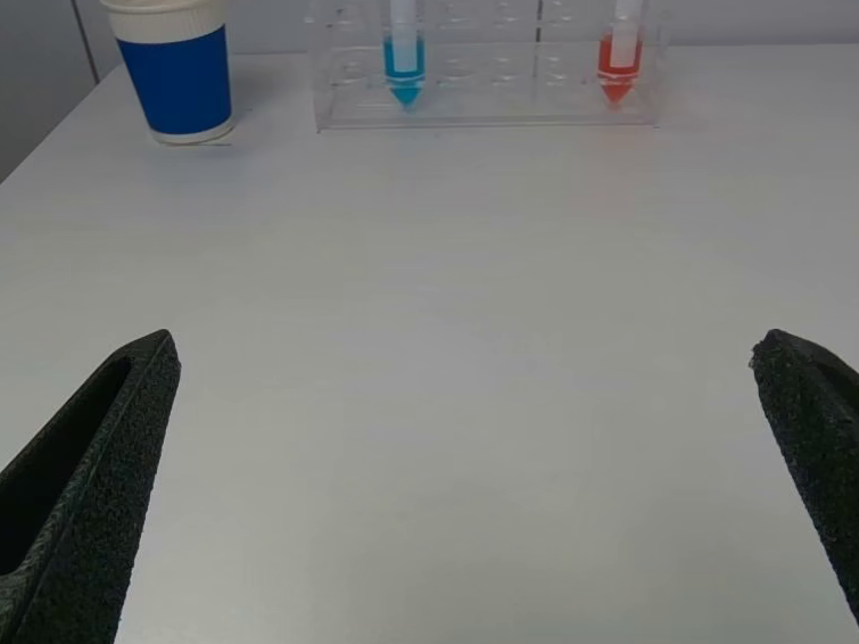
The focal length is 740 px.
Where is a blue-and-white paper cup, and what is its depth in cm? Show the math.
Location: (166, 9)
Edge pixels: (125, 63), (226, 56)
Size in pixels = √((226 − 125)² + (63 − 56)²) = 101 px
Real size ≈ 6.5 cm
Depth = focal length × real size ÷ size in pixels = 740 × 6.5 ÷ 101 = 47.6 cm
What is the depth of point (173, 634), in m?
0.23
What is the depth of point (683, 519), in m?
0.26
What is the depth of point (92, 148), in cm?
51.4
